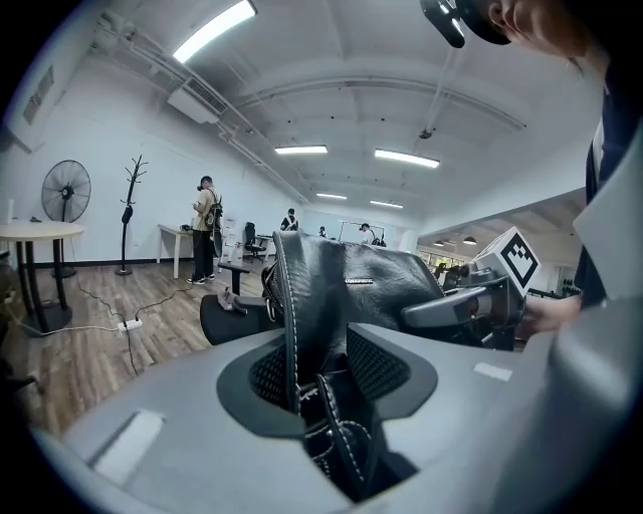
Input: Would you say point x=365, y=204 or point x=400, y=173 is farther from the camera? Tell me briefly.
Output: point x=365, y=204
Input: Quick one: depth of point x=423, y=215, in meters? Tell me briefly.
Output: 5.53 meters, roughly.
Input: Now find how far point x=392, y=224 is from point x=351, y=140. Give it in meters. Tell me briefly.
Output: About 3.68 meters, straight-line.
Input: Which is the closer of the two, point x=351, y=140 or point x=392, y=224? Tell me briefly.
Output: Point x=351, y=140.
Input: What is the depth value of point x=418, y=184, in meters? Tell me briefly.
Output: About 4.45 meters from the camera.
